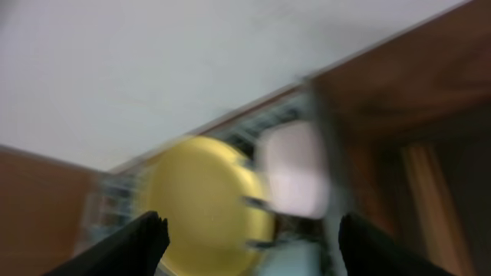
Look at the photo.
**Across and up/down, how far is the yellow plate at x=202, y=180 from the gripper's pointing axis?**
Move the gripper 6.1 centimetres left and 12.9 centimetres down.

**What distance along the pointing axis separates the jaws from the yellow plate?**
20.9 centimetres in the pointing direction.

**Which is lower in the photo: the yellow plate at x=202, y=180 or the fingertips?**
The fingertips are lower in the photo.

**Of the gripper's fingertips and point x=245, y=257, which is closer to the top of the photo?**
The gripper's fingertips are closer to the top edge than point x=245, y=257.

